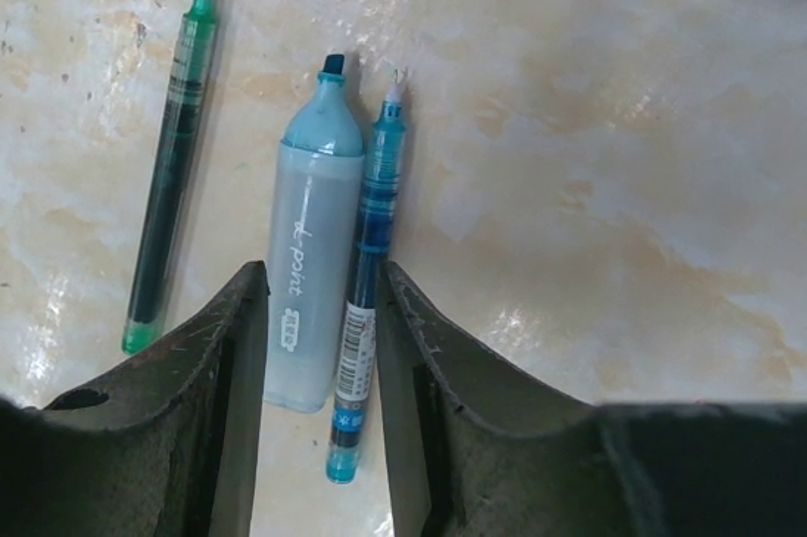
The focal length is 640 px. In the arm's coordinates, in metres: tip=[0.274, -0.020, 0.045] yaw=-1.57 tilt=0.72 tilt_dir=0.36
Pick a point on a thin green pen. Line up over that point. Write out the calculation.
Thin green pen: pixel (193, 52)
Spot straight below the gripper: (348, 248)
Gap right in the image ≈ -0.046 m
Gap up in the image ≈ 0.051 m
Image right, in the arm's axes = (cos(yaw), sin(yaw)) = (cos(-1.57), sin(-1.57)) = (0.001, -1.000)
Image up, in the arm's axes = (-sin(yaw), cos(yaw)) = (1.000, 0.001)
Move = gap right * image right + gap up * image up = -0.046 * (0.001, -1.000) + 0.051 * (1.000, 0.001) = (0.051, 0.046) m
Target = tip + move = (0.274, -0.020) + (0.051, 0.046) = (0.325, 0.026) m
Length of the move = sqrt(0.051^2 + 0.046^2) = 0.069 m
Lined up before the move (within 0.02 m)? 0.069 >= 0.02, so no
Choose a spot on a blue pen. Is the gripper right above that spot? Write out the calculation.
Blue pen: pixel (379, 190)
Spot straight below the gripper: (348, 248)
Gap right in the image ≈ 0.007 m
Gap up in the image ≈ 0.016 m
Image right, in the arm's axes = (cos(yaw), sin(yaw)) = (cos(-1.57), sin(-1.57)) = (0.001, -1.000)
Image up, in the arm's axes = (-sin(yaw), cos(yaw)) = (1.000, 0.001)
Move = gap right * image right + gap up * image up = 0.007 * (0.001, -1.000) + 0.016 * (1.000, 0.001) = (0.016, -0.007) m
Target = tip + move = (0.274, -0.020) + (0.016, -0.007) = (0.290, -0.027) m
Length of the move = sqrt(0.016^2 + (-0.007)^2) = 0.017 m
Lined up (within 0.02 m)? 0.017 < 0.02, so yes
